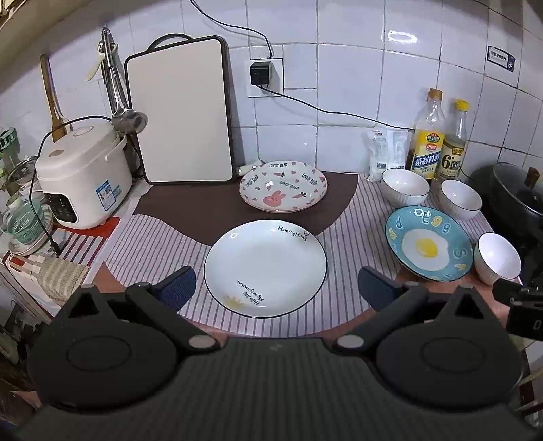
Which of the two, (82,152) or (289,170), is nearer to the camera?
(82,152)

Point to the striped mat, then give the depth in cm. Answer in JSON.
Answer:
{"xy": [159, 251], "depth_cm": 47.8}

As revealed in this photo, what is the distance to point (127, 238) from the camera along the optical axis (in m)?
0.512

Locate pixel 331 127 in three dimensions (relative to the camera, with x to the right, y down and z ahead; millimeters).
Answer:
(133, -209, 600)

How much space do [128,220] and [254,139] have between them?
38.7 cm

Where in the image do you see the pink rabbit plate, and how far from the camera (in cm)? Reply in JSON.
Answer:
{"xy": [283, 186], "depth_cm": 61.3}

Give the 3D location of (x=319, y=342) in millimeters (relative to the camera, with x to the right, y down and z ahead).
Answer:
(11, 35, 61)

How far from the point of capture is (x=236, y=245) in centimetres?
46.2

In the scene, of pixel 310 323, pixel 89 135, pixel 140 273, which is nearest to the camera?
pixel 310 323

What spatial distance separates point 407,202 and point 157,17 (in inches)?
29.23

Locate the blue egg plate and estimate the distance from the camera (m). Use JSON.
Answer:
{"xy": [429, 243], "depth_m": 0.437}

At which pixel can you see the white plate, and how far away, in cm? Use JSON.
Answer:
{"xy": [265, 267], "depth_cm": 42.6}

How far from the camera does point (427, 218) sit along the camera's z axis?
0.473 metres

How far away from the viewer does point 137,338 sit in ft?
0.182

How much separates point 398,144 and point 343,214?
0.800 feet

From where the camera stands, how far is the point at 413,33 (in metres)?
0.418

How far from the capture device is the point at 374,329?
65mm

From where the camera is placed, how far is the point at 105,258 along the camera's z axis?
18.18 inches

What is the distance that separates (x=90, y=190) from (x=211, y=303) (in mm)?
415

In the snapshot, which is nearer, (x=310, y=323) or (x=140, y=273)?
(x=310, y=323)

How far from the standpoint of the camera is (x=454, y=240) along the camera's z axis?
422 mm
